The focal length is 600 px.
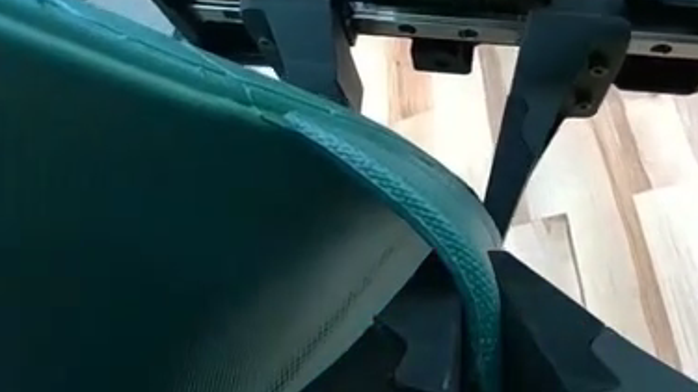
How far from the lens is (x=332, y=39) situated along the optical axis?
17.6cm

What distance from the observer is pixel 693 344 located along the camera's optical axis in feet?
1.063

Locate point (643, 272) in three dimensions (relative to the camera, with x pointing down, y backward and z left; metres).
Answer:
(0.048, -0.358, -0.182)

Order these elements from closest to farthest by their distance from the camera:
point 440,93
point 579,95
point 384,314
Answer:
point 384,314 → point 579,95 → point 440,93

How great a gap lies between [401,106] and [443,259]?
466mm

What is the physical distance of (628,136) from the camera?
0.406 m

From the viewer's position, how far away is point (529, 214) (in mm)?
416

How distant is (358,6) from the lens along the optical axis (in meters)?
0.188

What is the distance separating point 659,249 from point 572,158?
9.2 cm

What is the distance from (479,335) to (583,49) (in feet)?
0.360

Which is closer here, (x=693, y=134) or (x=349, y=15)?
(x=349, y=15)

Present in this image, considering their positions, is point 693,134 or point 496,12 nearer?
point 496,12

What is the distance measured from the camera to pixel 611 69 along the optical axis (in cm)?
16.2

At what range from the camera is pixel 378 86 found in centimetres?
56.8

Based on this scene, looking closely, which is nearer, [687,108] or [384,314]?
[384,314]

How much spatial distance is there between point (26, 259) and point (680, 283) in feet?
1.146

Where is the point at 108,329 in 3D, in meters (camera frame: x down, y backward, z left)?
(0.024, -0.114, 0.043)

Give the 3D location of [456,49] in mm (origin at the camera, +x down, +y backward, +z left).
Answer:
(-48, -194, -36)

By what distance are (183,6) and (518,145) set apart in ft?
0.372

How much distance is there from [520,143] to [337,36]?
2.50 inches

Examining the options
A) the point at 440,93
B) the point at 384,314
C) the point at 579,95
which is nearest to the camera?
the point at 384,314

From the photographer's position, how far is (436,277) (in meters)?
0.090

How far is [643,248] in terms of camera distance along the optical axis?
1.196ft
